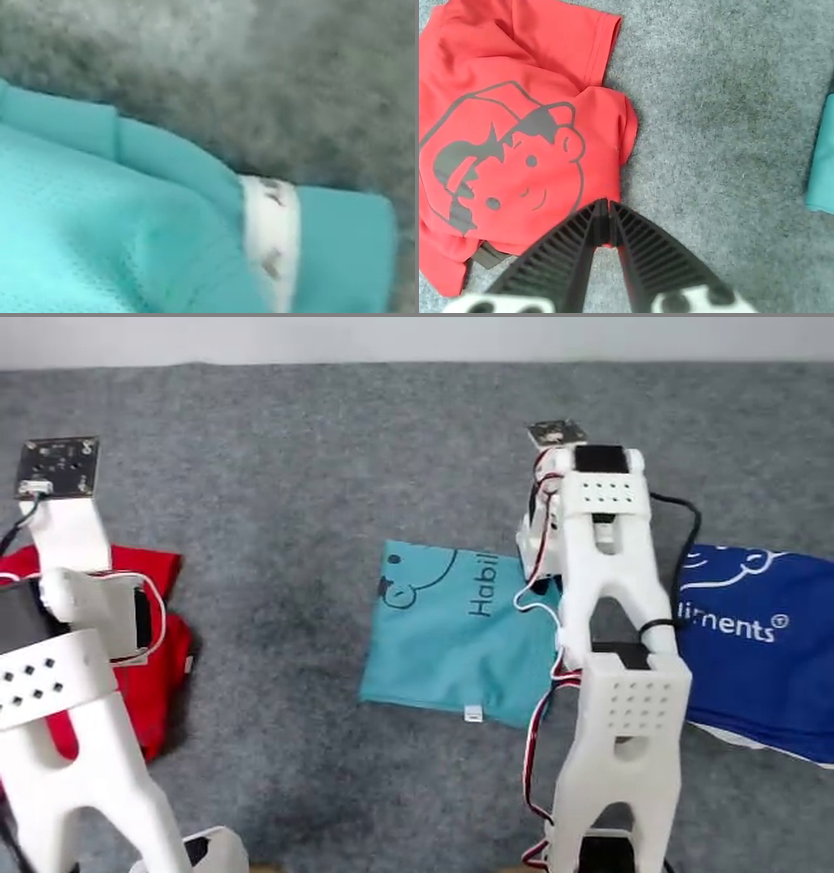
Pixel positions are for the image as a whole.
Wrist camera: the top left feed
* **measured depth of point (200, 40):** 12.4 cm
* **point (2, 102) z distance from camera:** 12.1 cm
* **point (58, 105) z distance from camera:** 12.2 cm
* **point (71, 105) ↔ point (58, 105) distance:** 0.2 cm
